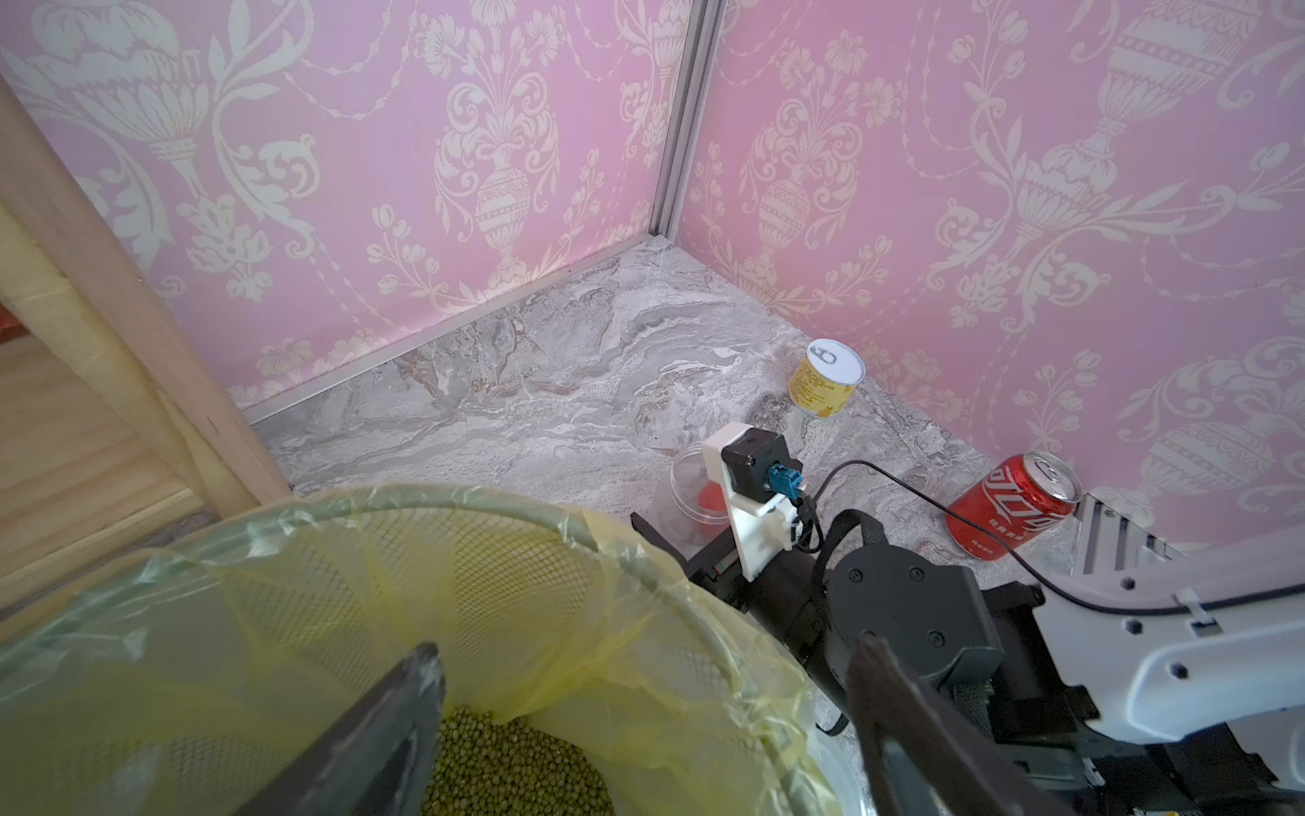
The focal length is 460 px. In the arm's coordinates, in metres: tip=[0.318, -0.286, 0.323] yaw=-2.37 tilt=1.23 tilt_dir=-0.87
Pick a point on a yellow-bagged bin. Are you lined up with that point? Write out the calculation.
Yellow-bagged bin: pixel (179, 672)
Where the gripper would land, going straight down: (569, 792)
Offset right in the picture ≈ -0.126 m
Offset up in the picture ≈ 0.010 m
Picture right, in the arm's axes = (cos(yaw), sin(yaw)) = (cos(-2.37), sin(-2.37)) = (-0.717, -0.697)
Picture up, in the arm's axes = (-sin(yaw), cos(yaw)) = (0.697, -0.717)
Move = offset right · picture right + offset up · picture up = -0.126 · (-0.717, -0.697) + 0.010 · (0.697, -0.717) = (0.097, 0.081) m
New position = tip + move = (0.318, -0.286) + (0.097, 0.081) = (0.415, -0.205) m
Length of the move = √(0.097² + 0.081²) = 0.126 m
Lined up (within 0.02 m)? 0.126 ≥ 0.02, so no
